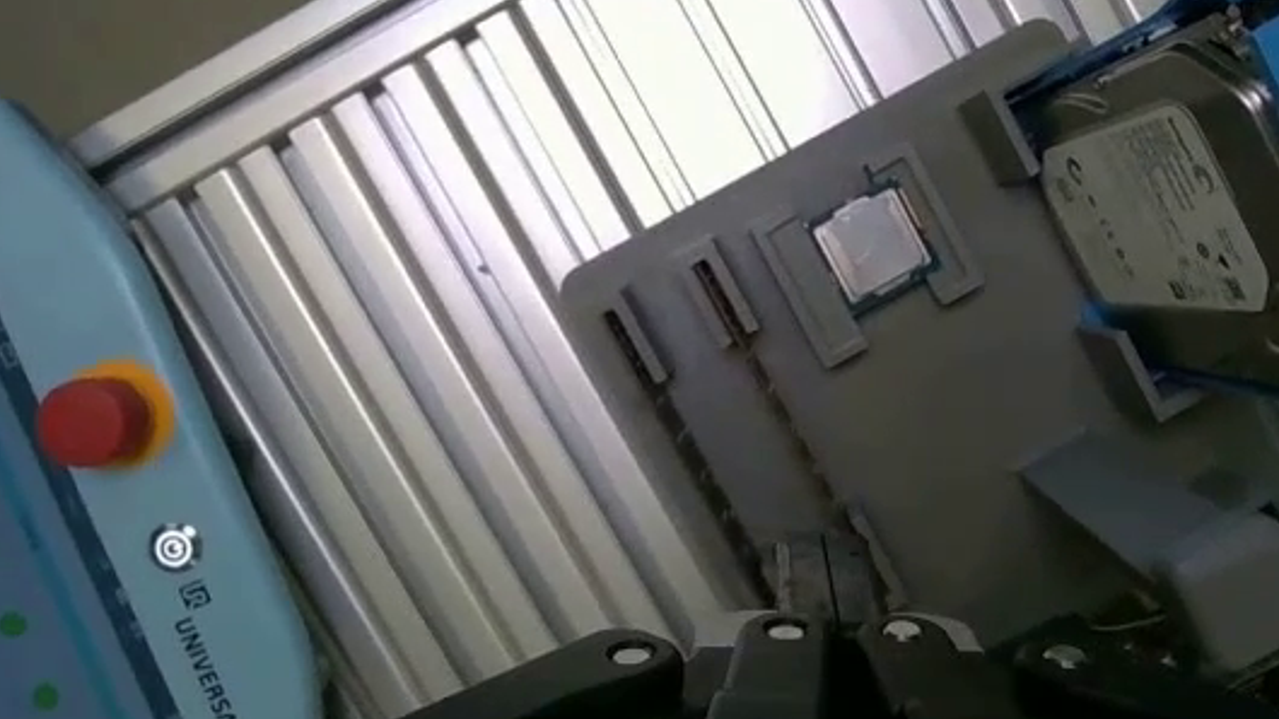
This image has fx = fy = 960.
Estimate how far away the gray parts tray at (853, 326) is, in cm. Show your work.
True size ≈ 19.7 cm
Edges: (798, 148), (1054, 612)
Apparent size = sqrt((1054 - 798)^2 + (612 - 148)^2) = 530 px
Distance = focal length * true size / apparent size = 960 * 19.7 / 530 = 35.7 cm
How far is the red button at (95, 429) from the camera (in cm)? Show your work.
True size ≈ 2.9 cm
Edges: (95, 377), (95, 466)
Apparent size = 466 - 377 = 89 px
Distance = focal length * true size / apparent size = 960 * 2.9 / 89 = 31.3 cm
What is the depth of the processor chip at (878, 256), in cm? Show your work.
True size ≈ 3.4 cm
Edges: (852, 204), (895, 290)
Apparent size = sqrt((895 - 852)^2 + (290 - 204)^2) = 96 px
Distance = focal length * true size / apparent size = 960 * 3.4 / 96 = 34.0 cm
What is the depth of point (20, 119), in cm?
31.8
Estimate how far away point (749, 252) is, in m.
0.342
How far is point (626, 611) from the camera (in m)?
0.360
